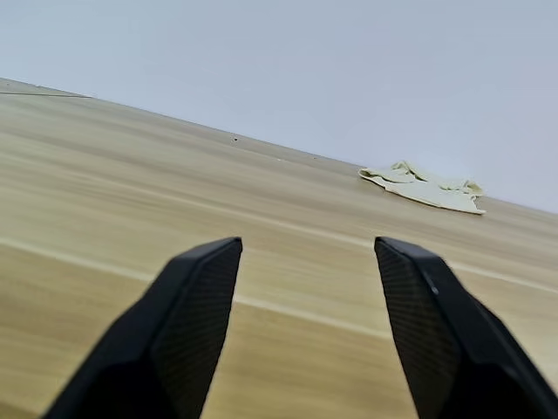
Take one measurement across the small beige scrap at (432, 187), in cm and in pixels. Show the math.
Actual span: about 21.5 cm
Endpoints: (367, 168), (474, 200)
Apparent span = sqrt((474 - 367)^2 + (200 - 168)^2) = 112 px
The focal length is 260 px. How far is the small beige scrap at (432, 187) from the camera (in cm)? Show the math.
Distance = focal length * actual span / apparent span = 260 * 21.5 / 112 = 49.9 cm
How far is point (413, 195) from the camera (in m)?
0.473
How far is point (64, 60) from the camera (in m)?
0.544
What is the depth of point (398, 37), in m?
0.479
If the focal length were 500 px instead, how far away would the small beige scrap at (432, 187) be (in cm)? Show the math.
Distance = focal length * actual span / apparent span = 500 * 21.5 / 112 = 96.0 cm
